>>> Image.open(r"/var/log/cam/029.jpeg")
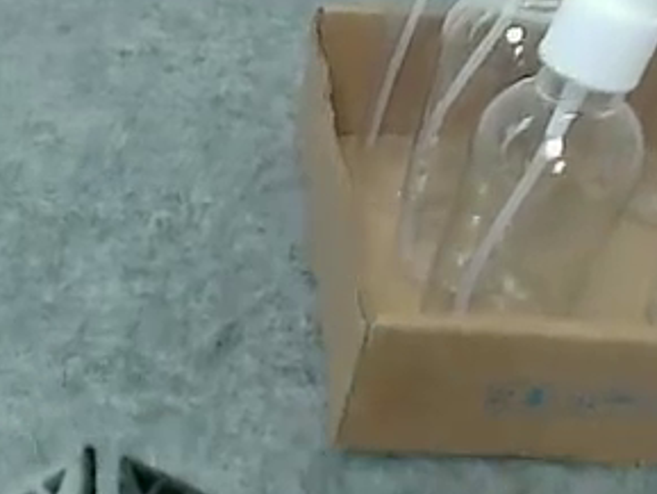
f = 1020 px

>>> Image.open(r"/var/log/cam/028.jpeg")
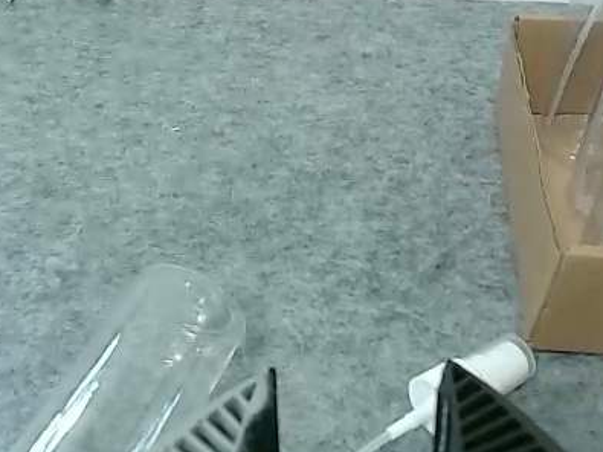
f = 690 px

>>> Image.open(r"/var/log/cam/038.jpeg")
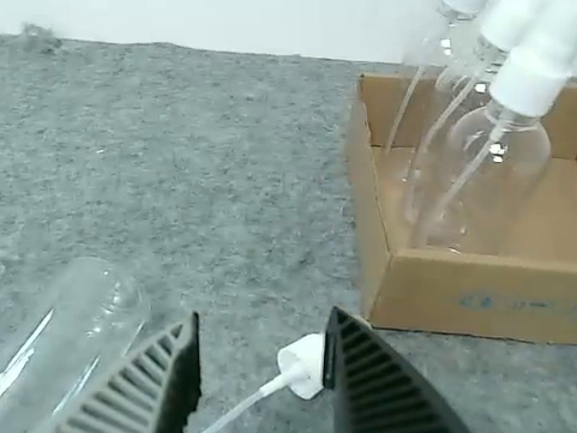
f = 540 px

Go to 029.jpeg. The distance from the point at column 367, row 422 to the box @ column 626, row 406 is 7 centimeters.
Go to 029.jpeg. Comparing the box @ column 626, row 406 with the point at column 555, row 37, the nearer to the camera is the point at column 555, row 37.
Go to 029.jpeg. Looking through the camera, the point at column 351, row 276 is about 28 centimeters away.
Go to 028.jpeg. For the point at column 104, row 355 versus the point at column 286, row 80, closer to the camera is the point at column 104, row 355.
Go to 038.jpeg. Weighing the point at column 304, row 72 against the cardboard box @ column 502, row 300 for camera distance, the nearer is the cardboard box @ column 502, row 300.
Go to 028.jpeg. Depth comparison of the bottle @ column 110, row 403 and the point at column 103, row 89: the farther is the point at column 103, row 89.
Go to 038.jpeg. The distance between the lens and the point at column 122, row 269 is 28 centimeters.
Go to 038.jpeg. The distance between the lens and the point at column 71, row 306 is 24 centimeters.
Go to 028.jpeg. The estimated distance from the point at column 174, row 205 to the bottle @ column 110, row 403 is 12 centimeters.
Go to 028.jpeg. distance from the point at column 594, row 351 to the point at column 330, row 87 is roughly 21 centimeters
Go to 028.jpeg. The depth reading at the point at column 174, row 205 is 33 centimeters.
